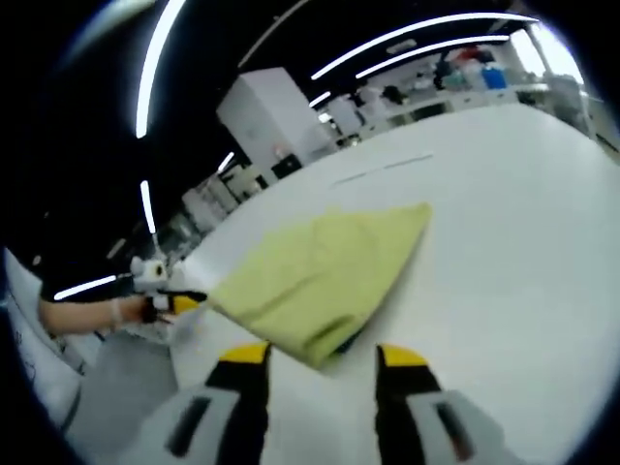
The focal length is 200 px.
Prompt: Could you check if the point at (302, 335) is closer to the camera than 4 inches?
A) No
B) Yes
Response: A

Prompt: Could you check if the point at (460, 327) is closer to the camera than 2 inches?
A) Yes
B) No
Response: B

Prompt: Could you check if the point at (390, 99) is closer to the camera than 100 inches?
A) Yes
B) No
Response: B

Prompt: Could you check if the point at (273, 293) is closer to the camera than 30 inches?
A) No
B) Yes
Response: B

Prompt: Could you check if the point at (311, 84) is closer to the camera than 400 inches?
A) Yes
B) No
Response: A

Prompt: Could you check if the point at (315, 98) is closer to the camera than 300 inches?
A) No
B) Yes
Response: B

